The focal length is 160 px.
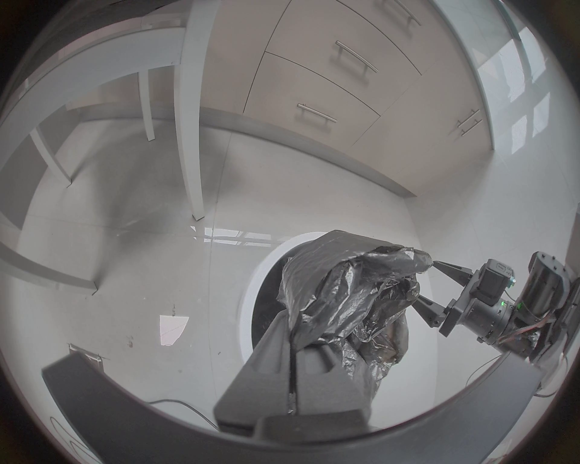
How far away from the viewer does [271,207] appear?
490mm

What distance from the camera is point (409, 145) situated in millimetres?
550

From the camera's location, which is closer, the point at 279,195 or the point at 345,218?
the point at 279,195

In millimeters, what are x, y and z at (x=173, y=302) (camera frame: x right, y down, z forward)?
(-259, 157, 278)

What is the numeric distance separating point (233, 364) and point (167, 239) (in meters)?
0.333

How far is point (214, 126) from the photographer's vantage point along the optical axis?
20.33 inches

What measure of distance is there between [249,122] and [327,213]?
0.473 meters

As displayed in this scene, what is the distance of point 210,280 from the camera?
33.6cm

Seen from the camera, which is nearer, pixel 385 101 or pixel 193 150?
pixel 193 150

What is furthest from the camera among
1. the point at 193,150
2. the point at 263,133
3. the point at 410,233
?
the point at 410,233

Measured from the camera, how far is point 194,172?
0.232 m

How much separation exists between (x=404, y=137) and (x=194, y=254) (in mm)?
881

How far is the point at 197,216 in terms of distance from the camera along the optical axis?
1.160 feet

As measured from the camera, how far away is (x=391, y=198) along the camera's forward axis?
95.0 cm

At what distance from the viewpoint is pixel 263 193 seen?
49.7cm

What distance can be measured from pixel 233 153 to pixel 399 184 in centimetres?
104.2

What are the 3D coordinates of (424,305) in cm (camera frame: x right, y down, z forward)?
(16.6, 9.0, 14.3)

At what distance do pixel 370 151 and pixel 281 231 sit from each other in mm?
551

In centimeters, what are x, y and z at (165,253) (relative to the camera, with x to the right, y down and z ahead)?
(-29.6, 5.1, 30.8)

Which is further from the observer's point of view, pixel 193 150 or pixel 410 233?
pixel 410 233

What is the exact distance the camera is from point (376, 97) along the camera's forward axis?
1.253 feet

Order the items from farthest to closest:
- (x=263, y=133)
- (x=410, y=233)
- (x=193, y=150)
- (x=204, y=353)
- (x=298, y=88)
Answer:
(x=410, y=233)
(x=263, y=133)
(x=298, y=88)
(x=204, y=353)
(x=193, y=150)

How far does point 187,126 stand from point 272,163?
0.443m
